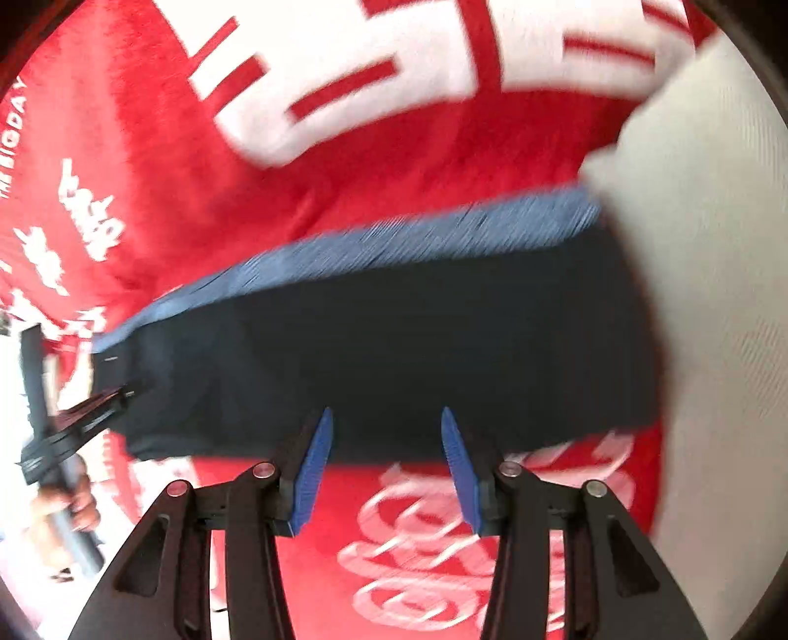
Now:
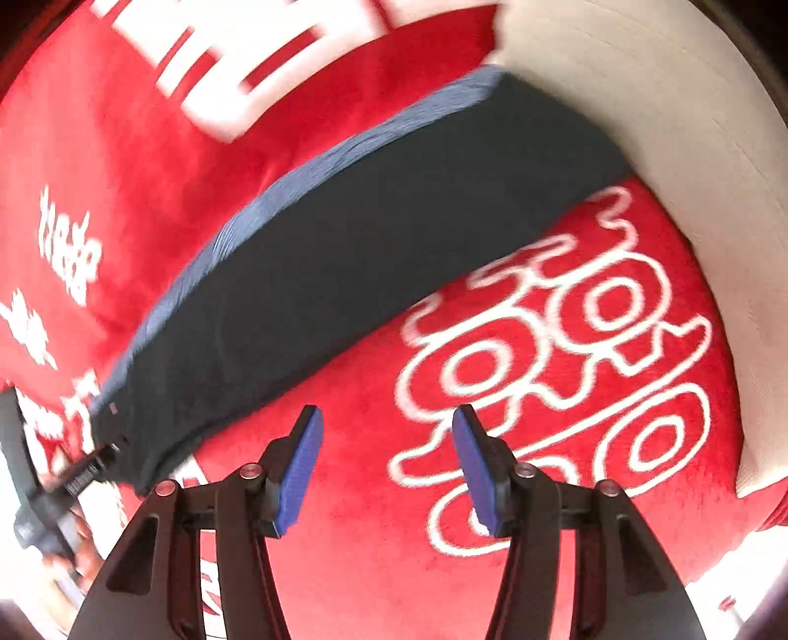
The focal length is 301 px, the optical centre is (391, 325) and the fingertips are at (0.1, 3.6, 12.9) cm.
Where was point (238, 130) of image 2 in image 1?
[277, 159]
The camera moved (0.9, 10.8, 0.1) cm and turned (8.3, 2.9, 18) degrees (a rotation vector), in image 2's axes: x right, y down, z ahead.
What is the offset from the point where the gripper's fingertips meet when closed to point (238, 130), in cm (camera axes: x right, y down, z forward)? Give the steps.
In image 1: (277, 159)
Lens distortion: too large to triangulate
Estimated depth ≈ 18.3 cm
Right of the camera ≈ -12.4 cm
Down from the camera ≈ -15.9 cm
From the fingertips = (right, down, depth) - fingertips = (-12.4, -15.9, 18.3) - (0.1, 3.6, 12.9) = (-12.5, -19.5, 5.4) cm
Between the fingers? no
